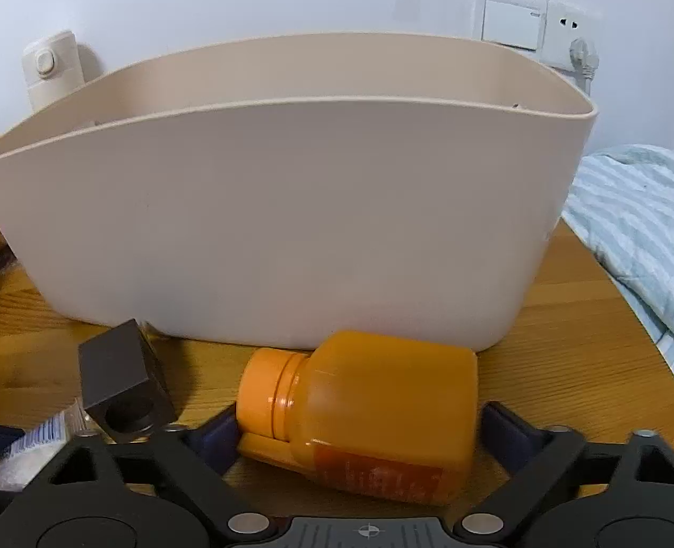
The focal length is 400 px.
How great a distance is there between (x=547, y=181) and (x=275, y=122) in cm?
8.1

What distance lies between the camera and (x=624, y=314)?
0.631ft

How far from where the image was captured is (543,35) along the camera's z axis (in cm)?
35.3

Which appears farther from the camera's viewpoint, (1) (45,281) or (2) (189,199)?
(1) (45,281)

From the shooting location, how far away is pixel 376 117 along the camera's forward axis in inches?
3.74

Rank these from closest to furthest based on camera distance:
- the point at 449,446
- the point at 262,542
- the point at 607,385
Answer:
the point at 262,542, the point at 449,446, the point at 607,385

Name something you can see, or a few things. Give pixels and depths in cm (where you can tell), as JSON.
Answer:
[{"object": "orange bottle", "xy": [370, 411], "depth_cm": 10.3}, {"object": "wall socket", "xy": [572, 42], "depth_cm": 35.3}, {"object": "white flask", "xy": [50, 68]}]

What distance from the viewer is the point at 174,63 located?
10.83 inches

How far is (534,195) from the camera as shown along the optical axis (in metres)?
0.108

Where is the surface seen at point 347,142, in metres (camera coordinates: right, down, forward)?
(0.002, -0.035, 0.101)

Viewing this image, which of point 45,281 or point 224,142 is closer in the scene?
point 224,142

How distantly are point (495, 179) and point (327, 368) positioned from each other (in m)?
0.073

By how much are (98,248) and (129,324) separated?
3.9 cm

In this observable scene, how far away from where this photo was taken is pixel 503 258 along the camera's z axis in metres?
0.126

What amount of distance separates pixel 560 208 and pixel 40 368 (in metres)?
0.276

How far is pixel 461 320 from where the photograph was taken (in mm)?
149

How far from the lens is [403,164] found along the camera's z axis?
0.342 ft

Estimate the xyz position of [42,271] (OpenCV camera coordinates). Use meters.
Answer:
(-0.159, -0.006, 0.169)
